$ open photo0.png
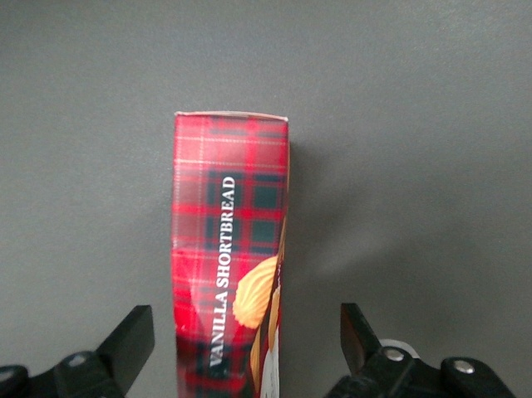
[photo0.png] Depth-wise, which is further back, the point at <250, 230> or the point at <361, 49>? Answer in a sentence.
Depth comparison of the point at <250, 230> and the point at <361, 49>: the farther is the point at <361, 49>.
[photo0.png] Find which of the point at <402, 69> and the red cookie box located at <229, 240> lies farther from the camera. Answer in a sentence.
Between the point at <402, 69> and the red cookie box located at <229, 240>, the object deeper in the scene is the point at <402, 69>.
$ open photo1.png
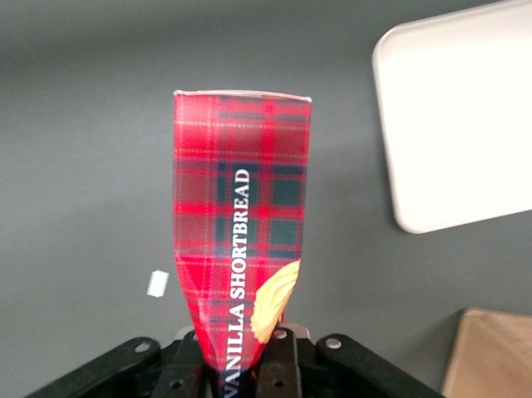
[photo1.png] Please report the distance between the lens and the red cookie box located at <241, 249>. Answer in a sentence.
Measured from the camera, the red cookie box located at <241, 249> is 92 millimeters away.
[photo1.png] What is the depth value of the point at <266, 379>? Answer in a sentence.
The camera sees the point at <266, 379> at a depth of 86 millimeters.
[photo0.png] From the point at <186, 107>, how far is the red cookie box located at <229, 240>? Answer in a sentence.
The distance of the point at <186, 107> from the red cookie box located at <229, 240> is about 134 millimeters.
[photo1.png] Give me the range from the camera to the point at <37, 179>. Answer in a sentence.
The distance between the lens and the point at <37, 179> is 414 millimeters.
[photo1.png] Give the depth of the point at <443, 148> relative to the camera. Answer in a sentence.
The distance between the camera and the point at <443, 148> comes out to 422 millimeters.
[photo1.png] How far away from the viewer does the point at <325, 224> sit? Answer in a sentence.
From the look of it, the point at <325, 224> is 438 millimeters from the camera.
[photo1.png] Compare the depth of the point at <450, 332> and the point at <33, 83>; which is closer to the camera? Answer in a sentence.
Of the point at <450, 332> and the point at <33, 83>, the one in front from the camera's view is the point at <33, 83>.
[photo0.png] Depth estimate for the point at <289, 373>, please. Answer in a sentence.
The point at <289, 373> sits 217 millimeters from the camera.
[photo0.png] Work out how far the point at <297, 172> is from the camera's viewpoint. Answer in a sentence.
The picture puts the point at <297, 172> at a depth of 209 millimeters.
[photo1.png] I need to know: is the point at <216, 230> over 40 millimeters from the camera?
yes
